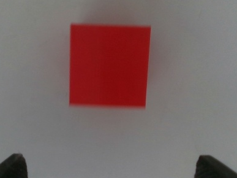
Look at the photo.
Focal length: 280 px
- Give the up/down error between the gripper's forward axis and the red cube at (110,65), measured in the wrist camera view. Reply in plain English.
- Looks like 31 millimetres up.
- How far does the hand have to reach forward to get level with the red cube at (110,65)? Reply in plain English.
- About 69 millimetres.
